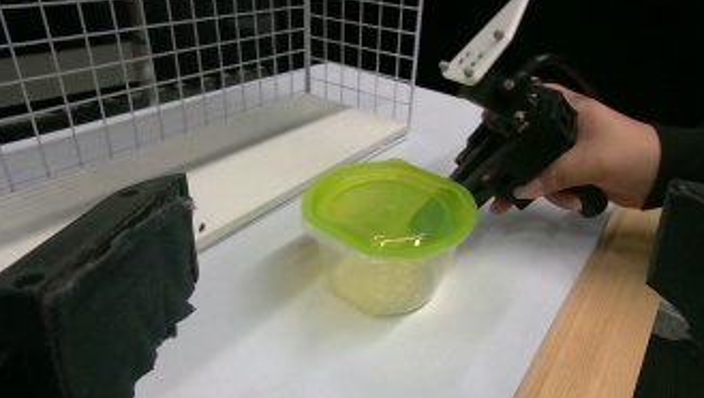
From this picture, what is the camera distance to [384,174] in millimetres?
323

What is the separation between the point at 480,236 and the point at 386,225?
0.100 metres

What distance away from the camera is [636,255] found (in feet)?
1.263

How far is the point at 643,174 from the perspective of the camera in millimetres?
308

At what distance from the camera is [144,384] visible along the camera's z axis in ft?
0.797

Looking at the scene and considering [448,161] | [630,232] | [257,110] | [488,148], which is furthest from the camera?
[257,110]

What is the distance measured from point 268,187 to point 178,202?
1.017 feet

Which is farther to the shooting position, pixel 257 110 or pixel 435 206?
pixel 257 110

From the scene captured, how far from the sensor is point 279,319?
28.3cm

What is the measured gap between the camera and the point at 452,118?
0.584m

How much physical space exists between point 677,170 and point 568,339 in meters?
0.137

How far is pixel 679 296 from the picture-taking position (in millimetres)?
81

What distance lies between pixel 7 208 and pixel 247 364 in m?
0.226

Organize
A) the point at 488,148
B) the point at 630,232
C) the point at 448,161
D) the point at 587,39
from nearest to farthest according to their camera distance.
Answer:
1. the point at 488,148
2. the point at 630,232
3. the point at 448,161
4. the point at 587,39

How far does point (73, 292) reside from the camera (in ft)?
0.196

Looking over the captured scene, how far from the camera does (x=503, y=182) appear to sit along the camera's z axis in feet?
1.043

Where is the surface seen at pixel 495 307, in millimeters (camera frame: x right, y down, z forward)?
(93, 70, 300)

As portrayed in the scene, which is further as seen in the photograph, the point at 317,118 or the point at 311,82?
the point at 311,82

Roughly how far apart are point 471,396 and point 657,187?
0.652 ft

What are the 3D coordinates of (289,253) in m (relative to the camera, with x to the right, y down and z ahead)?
(-0.044, 0.039, 0.338)

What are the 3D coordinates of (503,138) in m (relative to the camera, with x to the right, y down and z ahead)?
(0.110, -0.044, 0.328)

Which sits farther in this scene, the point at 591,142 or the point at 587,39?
the point at 587,39

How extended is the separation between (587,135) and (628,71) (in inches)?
21.93
